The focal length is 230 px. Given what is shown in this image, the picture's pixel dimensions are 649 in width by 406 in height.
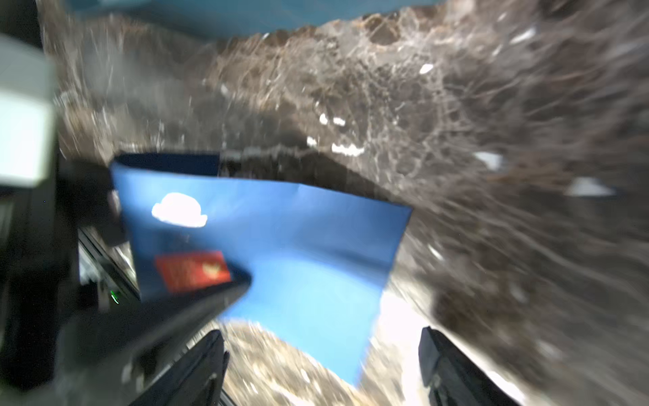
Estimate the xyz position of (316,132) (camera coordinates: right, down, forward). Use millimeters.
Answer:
(-2, -38, 122)

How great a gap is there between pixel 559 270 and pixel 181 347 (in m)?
0.16

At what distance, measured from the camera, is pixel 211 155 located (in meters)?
0.17

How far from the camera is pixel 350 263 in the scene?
4.88 inches

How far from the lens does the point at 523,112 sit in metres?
0.08

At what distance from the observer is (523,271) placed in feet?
0.28

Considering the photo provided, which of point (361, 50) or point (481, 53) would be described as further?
point (361, 50)

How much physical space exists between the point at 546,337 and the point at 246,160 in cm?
17.0

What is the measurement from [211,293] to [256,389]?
12.4 centimetres

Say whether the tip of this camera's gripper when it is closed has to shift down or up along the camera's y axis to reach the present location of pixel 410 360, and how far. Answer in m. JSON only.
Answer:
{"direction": "down", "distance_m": 0.021}

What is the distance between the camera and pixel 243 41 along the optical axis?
13.8 centimetres

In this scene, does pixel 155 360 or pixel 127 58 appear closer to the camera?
pixel 155 360

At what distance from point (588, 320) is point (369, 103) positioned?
0.11m

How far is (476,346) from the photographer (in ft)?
0.32

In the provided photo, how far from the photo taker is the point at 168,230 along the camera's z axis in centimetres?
12.9

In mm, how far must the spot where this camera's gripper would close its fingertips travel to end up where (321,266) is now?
43

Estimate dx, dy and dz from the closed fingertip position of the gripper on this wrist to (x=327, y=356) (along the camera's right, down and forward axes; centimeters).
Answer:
(0.3, 3.7, 5.0)

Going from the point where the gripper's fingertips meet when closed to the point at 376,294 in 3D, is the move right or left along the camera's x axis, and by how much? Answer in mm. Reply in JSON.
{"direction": "right", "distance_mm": 29}

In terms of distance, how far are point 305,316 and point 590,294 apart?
12.9 centimetres

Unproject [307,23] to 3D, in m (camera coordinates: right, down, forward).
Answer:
(-0.007, -0.085, 0.112)

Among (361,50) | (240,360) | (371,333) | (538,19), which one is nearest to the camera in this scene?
(538,19)

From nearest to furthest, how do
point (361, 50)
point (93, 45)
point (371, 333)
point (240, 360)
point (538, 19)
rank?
1. point (538, 19)
2. point (361, 50)
3. point (371, 333)
4. point (240, 360)
5. point (93, 45)

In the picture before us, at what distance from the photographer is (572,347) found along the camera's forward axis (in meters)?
0.08

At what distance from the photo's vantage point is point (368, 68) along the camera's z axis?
0.10 metres

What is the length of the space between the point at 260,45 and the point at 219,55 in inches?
1.50

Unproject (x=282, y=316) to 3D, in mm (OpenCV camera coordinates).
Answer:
(-27, 71, 159)

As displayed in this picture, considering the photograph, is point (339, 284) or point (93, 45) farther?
point (93, 45)
